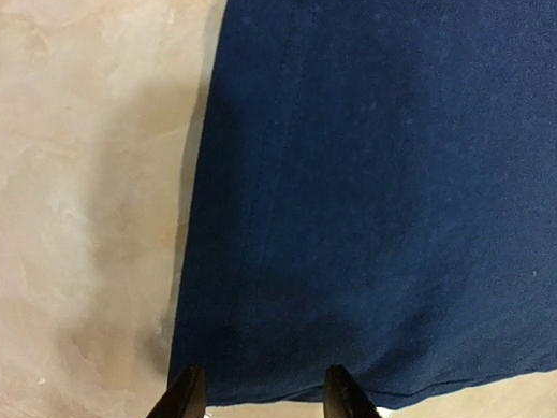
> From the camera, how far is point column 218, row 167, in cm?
Roughly 10.8 cm from the viewpoint.
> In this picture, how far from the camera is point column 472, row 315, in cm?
Its depth is about 13.5 cm.
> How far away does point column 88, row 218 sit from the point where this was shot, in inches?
I'd say 4.3 in.
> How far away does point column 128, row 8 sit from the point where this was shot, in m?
About 0.091 m.
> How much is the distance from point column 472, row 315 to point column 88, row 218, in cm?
15.3 cm
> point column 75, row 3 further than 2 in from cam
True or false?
true
